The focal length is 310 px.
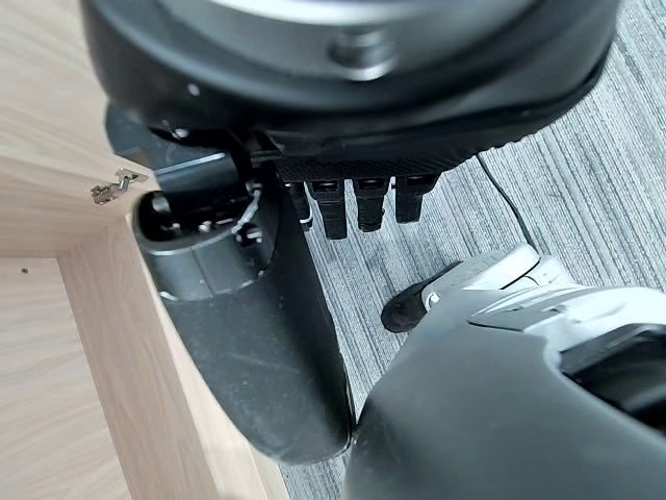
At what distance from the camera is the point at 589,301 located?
0.410ft

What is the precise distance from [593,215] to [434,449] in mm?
600

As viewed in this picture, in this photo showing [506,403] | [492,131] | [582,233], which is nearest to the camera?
[492,131]

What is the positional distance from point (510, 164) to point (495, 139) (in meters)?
0.571

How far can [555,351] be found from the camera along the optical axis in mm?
98

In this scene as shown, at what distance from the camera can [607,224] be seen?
50.8cm

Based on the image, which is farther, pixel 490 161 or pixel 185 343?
pixel 490 161

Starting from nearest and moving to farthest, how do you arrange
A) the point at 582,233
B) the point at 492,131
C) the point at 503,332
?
the point at 492,131, the point at 503,332, the point at 582,233

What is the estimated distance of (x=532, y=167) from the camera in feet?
1.754

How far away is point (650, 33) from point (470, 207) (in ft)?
1.247

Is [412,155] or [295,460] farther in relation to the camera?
[295,460]

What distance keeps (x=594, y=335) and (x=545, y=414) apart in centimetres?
4.9

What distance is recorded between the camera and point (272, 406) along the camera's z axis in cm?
7.4

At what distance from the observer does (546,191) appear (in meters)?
0.529

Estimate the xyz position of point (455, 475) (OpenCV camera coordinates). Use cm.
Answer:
(2.7, 4.8, 7.1)

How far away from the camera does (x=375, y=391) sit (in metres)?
0.123

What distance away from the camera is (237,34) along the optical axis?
4.2 cm

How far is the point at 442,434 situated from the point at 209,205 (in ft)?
0.262

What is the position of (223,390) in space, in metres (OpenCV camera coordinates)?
(-0.024, 0.028, 0.070)

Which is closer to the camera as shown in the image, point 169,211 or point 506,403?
point 169,211

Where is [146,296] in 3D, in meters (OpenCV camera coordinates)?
(-0.359, 0.068, 0.617)

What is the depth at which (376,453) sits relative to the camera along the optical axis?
0.295ft

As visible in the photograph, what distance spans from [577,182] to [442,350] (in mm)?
556
